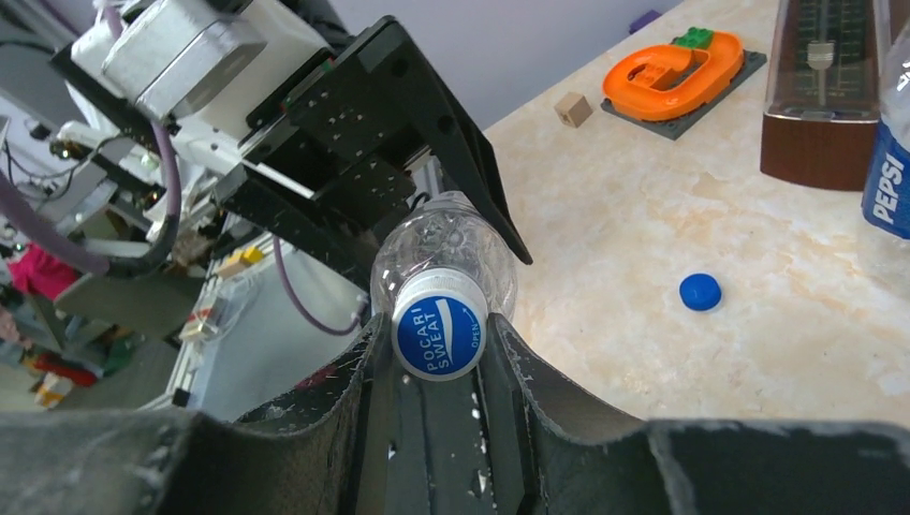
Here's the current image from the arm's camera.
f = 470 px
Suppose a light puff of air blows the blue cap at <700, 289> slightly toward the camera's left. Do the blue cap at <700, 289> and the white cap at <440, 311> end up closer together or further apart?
Closer together.
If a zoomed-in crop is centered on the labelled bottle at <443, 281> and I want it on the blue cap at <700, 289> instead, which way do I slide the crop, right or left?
Right.
